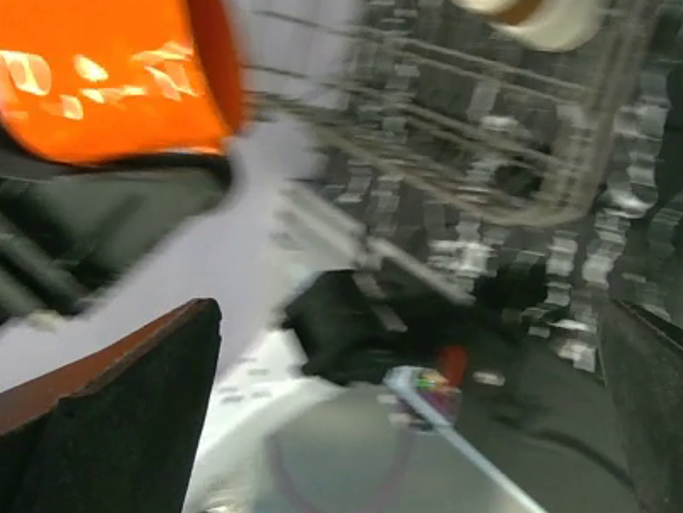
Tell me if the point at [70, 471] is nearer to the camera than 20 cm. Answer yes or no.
Yes.
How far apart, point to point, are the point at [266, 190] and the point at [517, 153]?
About 39.1 cm.
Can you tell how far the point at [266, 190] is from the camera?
About 84.1 cm.
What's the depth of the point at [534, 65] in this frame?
About 51.3 cm.
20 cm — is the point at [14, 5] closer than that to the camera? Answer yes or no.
No.
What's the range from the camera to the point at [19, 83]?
About 26.6 cm.
